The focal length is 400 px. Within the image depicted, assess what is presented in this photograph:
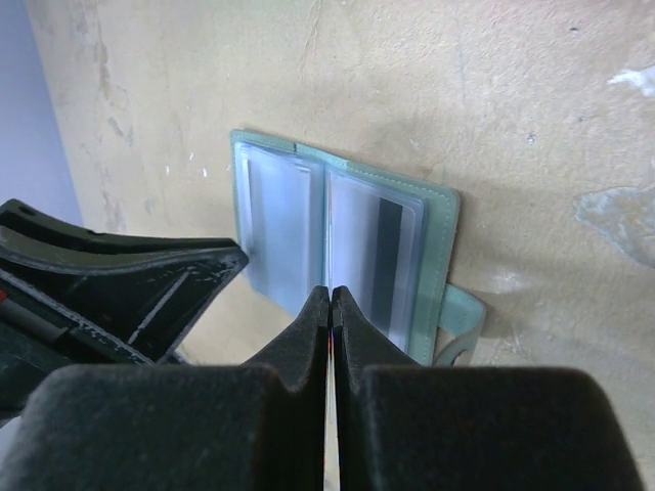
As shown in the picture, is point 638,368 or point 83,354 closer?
point 638,368

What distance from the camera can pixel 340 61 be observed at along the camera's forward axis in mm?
179

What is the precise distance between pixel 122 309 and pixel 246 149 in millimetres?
113

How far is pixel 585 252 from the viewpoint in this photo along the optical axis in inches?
4.99

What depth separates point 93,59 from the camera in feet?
1.364

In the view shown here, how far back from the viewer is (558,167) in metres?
0.126

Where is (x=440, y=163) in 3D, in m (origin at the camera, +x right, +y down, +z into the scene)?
(0.041, -0.034, 0.156)

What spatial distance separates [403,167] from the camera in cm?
16.9

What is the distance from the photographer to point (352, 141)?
0.610 ft

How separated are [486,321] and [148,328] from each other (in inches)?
6.88

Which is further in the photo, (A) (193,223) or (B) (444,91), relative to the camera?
(A) (193,223)

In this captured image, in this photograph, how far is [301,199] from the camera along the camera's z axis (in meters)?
0.212

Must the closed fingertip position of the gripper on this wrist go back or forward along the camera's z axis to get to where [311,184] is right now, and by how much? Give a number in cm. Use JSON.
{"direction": "forward", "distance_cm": 5.4}

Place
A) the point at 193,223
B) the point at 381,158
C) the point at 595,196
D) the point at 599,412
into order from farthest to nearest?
the point at 193,223
the point at 381,158
the point at 595,196
the point at 599,412

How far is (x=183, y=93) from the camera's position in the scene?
0.293m

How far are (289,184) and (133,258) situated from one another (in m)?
0.089

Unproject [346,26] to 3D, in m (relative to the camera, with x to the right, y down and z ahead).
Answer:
(0.005, -0.096, 0.170)

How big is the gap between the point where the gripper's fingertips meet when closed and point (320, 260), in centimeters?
7.1

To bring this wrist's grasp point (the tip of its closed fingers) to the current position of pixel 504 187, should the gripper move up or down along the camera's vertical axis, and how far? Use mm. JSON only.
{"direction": "up", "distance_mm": 38}

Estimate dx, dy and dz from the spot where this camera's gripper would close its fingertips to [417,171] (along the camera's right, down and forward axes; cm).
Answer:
(3.5, -4.9, 1.5)

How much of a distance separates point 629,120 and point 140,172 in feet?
1.339

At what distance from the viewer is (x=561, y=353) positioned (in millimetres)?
142

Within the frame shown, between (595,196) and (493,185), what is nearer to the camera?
(595,196)

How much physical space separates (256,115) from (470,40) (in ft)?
0.446

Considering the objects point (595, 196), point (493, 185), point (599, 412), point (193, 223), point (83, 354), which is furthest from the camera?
point (193, 223)

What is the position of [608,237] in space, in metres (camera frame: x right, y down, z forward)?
(0.083, -0.004, 0.121)

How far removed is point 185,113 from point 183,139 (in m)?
0.023
